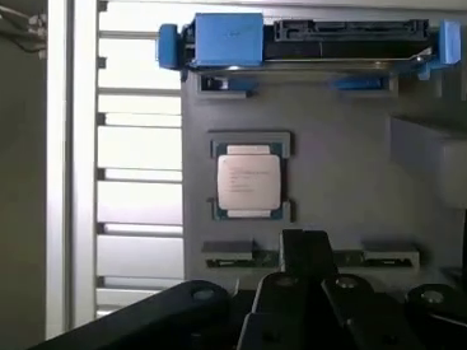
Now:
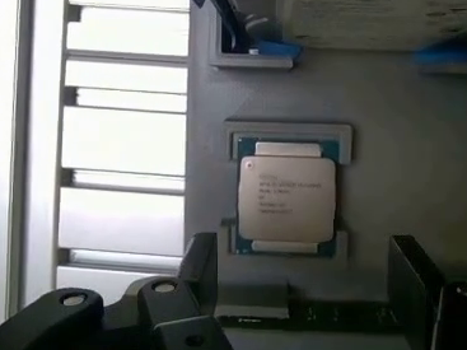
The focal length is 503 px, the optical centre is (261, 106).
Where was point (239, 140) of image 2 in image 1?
[217, 145]
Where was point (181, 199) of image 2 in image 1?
[180, 185]
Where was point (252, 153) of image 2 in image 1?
[225, 153]
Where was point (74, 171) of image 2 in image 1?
[106, 170]
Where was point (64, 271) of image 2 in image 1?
[102, 239]
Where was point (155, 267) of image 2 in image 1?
[166, 233]
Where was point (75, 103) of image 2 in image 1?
[105, 124]
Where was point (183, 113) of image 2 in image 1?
[180, 128]
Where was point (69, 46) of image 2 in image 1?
[100, 85]
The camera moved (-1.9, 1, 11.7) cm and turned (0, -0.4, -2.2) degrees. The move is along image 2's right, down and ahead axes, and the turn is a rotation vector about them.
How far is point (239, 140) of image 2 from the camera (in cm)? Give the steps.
Same point in image 1: (217, 145)
Lens distortion: small
Without the rotation = (217, 145) rotated by (0, 0.4, 2.2) degrees = (219, 143)
Parallax in x = 219 - 239 = -20 px
Pixels from centre = 219 - 261 = -42 px
Depth = (focal length * move right - pixels from centre * move ahead) / parallax = (503 * (-1.9) - (-42) * 11.7) / (-20) = (-955.7 - (-491.4)) / (-20) = -464.3 / (-20) = 23.2 cm
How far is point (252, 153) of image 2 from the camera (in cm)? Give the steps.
Same point in image 1: (225, 153)
Lens distortion: small
Without the rotation = (225, 153) rotated by (0, 0.4, 2.2) degrees = (227, 152)
Parallax in x = 227 - 252 = -25 px
Pixels from centre = 227 - 261 = -34 px
Depth = (focal length * move right - pixels from centre * move ahead) / parallax = (503 * (-1.9) - (-34) * 11.7) / (-25) = (-955.7 - (-397.8)) / (-25) = -557.9 / (-25) = 22.3 cm
